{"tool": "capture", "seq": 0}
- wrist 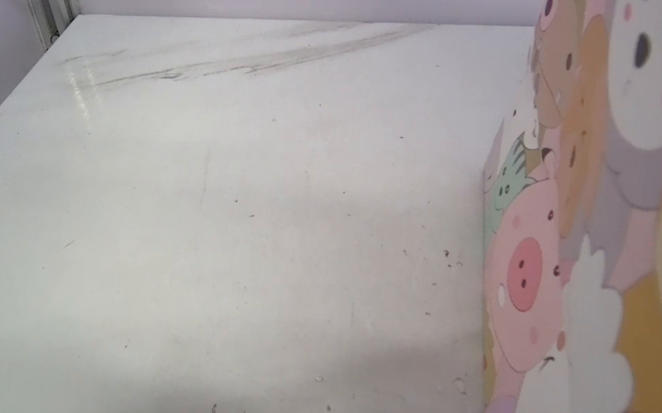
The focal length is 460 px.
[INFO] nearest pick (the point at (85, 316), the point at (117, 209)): The point at (85, 316)
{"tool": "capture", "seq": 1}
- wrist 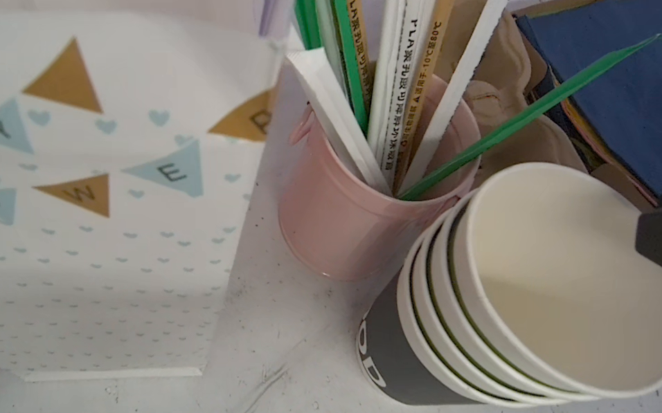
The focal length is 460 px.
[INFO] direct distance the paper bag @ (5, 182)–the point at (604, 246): 23.4 centimetres
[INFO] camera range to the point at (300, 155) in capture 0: 28.0 centimetres
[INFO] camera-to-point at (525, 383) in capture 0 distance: 15.8 centimetres
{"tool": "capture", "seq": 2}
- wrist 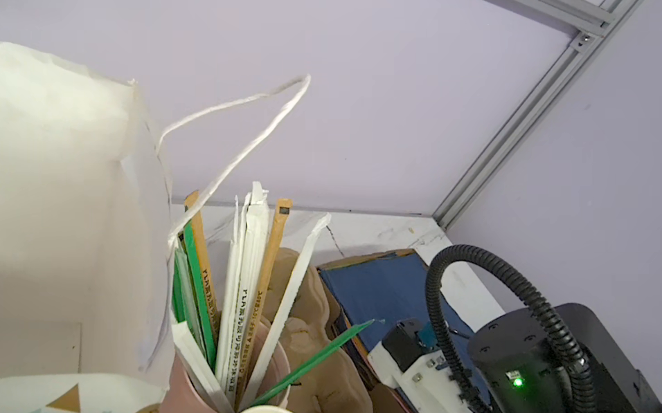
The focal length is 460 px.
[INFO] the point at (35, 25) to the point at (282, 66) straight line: 29.4 centimetres
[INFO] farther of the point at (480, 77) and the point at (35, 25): The point at (480, 77)
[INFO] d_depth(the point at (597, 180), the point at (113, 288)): 50.3 centimetres
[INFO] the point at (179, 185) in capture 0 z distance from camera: 25.6 centimetres
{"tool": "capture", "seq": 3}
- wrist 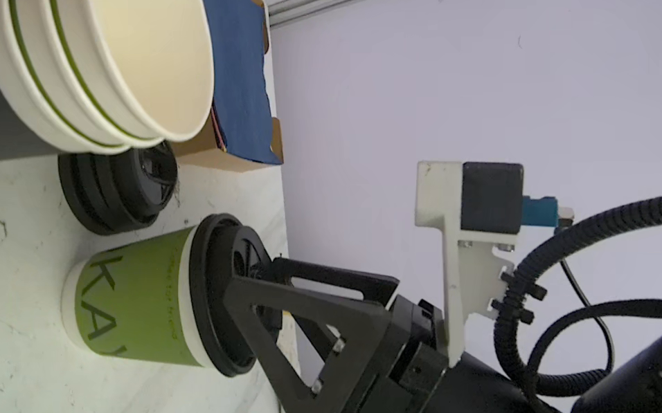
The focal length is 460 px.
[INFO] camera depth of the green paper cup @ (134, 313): 25.3 centimetres
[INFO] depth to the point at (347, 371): 21.7 centimetres
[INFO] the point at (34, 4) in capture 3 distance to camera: 13.5 centimetres
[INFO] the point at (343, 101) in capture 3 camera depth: 86.2 centimetres
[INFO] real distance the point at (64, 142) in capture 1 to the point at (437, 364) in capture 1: 19.2 centimetres
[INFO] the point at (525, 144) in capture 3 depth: 79.8 centimetres
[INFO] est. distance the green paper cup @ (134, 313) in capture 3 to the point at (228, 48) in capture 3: 31.1 centimetres
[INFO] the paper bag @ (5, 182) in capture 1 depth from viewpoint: 8.2 centimetres
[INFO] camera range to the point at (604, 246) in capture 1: 23.2 centimetres
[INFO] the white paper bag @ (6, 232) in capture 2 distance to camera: 32.8 centimetres
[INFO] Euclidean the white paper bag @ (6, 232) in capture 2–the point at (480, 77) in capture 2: 70.1 centimetres
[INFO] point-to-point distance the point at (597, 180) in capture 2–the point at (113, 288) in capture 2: 76.2 centimetres
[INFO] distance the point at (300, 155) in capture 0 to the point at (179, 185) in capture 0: 7.4 centimetres
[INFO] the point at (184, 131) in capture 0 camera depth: 28.7 centimetres
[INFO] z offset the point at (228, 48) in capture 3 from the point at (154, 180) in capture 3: 15.6 centimetres
